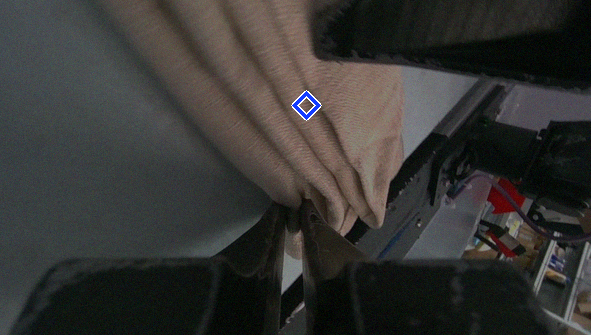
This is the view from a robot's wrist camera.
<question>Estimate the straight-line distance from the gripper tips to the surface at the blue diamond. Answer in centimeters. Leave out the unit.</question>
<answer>5.8</answer>
